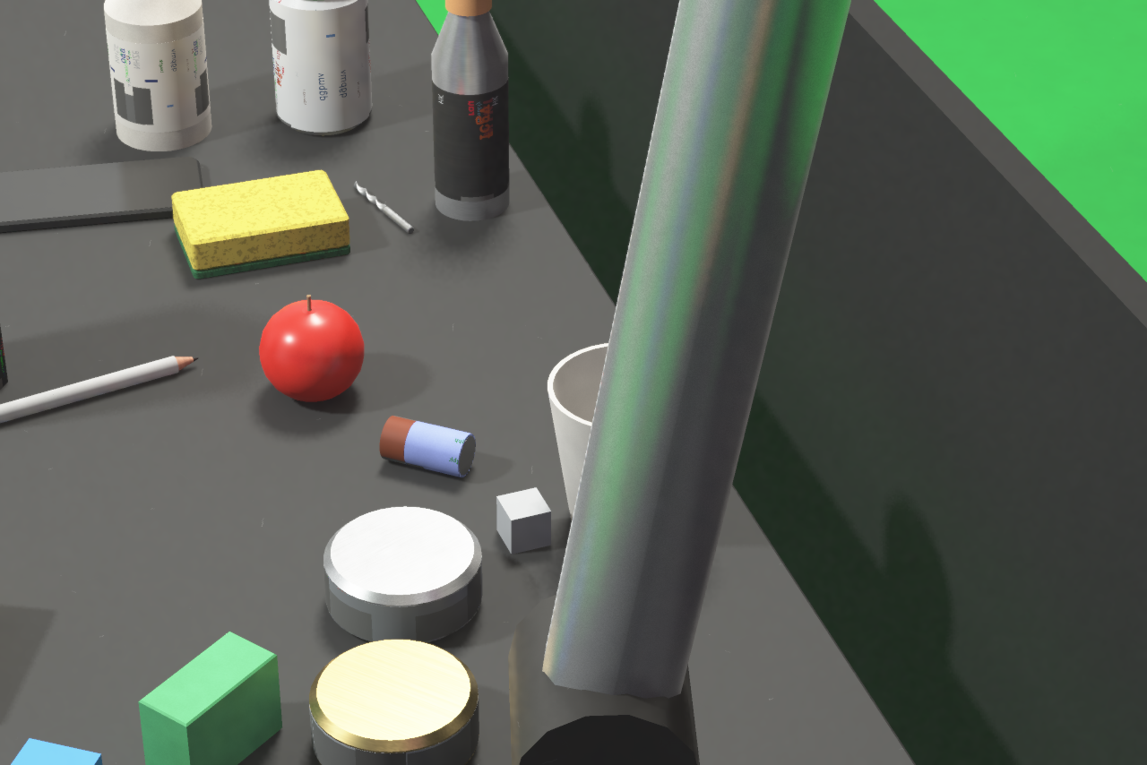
1. Guess how far the can at 403,575 is from the lens. Use meters. Tell me briefly.
Approximately 1.42 m.
2. how far away is the block at 213,707 from the camera in this shot
Use meters. Tell me briefly.
Maybe 1.32 m.
3. How far into the scene is the sponge at 260,224, counting from the camera (meters)? Tell me briefly.
Depth: 1.73 m.
4. Depth comparison between the spot at pixel 416,518 and the spot at pixel 1134,89: which is farther? Tell me briefly.
Probably the spot at pixel 1134,89.
5. Find the distance between the block at 213,707 and the can at 403,575. Use meters. Tell me briefly.
Looks like 0.15 m.
